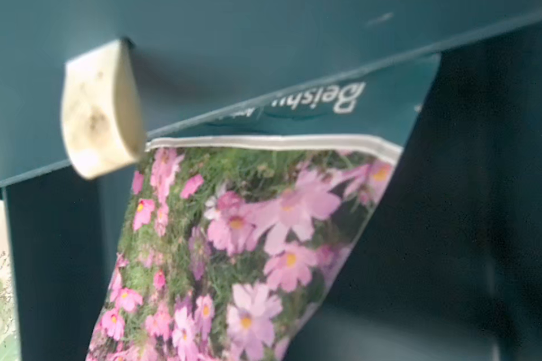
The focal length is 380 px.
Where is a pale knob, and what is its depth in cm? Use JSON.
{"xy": [102, 109], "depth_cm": 6.6}
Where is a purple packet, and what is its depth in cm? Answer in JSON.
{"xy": [230, 285], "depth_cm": 9.6}
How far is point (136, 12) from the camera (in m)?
0.062
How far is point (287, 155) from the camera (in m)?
0.096
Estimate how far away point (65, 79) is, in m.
0.071
